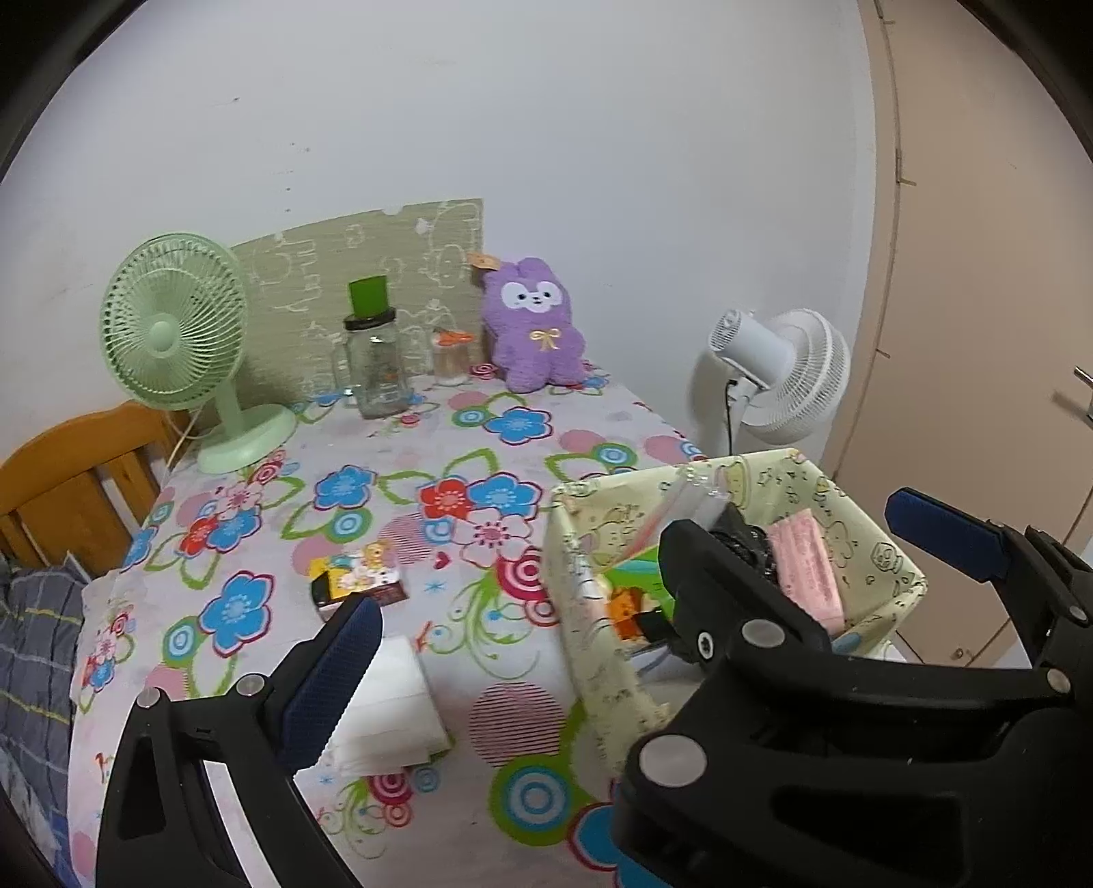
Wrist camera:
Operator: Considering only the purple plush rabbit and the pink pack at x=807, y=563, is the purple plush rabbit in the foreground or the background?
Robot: the background
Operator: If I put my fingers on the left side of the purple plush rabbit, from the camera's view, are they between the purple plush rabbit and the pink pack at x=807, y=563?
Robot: no
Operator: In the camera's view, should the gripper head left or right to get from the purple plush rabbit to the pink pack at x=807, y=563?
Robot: right
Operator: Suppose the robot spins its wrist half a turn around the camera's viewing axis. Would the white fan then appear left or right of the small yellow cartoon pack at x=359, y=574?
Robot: left
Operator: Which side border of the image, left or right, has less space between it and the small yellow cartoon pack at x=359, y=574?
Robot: left
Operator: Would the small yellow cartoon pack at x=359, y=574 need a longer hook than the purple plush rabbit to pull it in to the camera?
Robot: no
